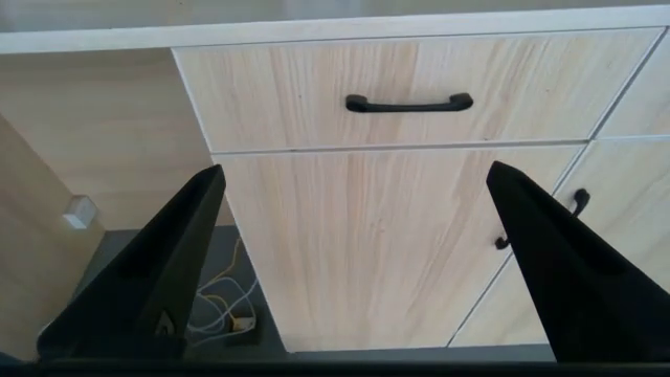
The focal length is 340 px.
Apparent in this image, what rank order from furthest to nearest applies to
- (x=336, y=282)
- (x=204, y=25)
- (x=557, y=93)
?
(x=336, y=282)
(x=557, y=93)
(x=204, y=25)

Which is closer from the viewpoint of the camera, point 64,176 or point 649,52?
point 649,52

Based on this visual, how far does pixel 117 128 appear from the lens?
103.7cm

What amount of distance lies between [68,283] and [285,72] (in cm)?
130.9

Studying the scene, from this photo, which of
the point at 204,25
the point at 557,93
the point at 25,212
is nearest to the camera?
the point at 204,25

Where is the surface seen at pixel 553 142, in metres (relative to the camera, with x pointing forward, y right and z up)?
(0.449, 0.286, 0.058)

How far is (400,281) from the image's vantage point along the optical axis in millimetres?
761

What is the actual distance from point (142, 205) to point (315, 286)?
91.3cm

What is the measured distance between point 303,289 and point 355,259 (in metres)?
0.173

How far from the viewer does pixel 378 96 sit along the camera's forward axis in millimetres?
365

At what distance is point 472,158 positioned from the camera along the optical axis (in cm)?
45.7

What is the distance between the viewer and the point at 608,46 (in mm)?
345

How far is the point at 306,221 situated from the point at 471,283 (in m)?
0.470

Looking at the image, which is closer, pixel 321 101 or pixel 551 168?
pixel 321 101

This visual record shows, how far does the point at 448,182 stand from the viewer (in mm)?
496

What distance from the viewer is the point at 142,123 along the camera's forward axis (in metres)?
1.022

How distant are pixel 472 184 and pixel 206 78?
38.0 centimetres

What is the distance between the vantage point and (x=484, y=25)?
32.1 cm

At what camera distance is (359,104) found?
0.357 meters

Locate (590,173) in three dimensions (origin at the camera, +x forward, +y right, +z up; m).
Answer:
(0.514, 0.385, 0.021)

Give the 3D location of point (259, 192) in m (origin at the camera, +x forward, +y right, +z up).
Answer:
(0.481, -0.104, -0.006)

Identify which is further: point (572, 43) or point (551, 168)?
point (551, 168)

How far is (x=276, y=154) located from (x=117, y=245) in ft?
3.974
